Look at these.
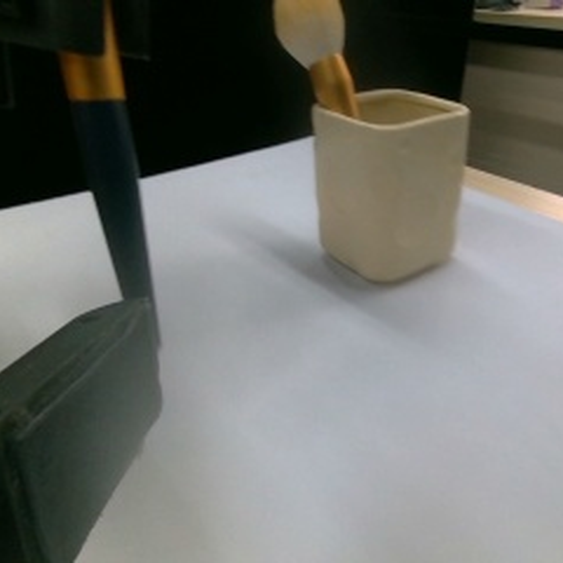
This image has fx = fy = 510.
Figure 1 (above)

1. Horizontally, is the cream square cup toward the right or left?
Right.
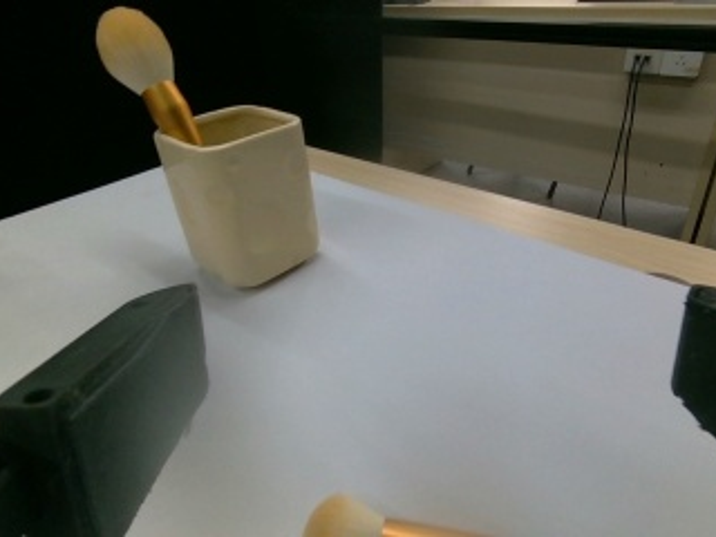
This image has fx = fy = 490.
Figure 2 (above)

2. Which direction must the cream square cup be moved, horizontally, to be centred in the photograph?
Right.
